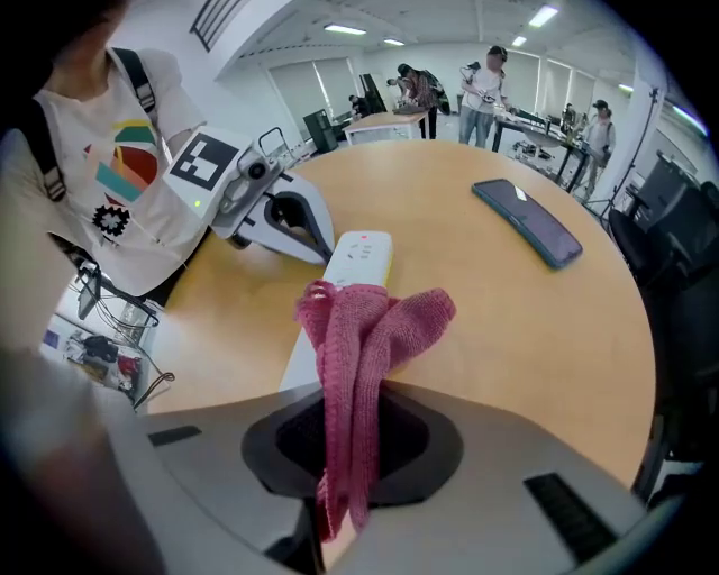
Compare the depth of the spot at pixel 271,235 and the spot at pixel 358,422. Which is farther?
The spot at pixel 271,235.
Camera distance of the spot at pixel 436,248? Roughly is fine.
174 millimetres.
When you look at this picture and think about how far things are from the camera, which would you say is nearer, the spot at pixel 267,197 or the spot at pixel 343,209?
The spot at pixel 267,197.
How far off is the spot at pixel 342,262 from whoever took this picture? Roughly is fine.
157 millimetres.
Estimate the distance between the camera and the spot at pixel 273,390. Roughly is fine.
148 millimetres.
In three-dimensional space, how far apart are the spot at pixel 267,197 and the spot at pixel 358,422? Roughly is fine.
208 millimetres.
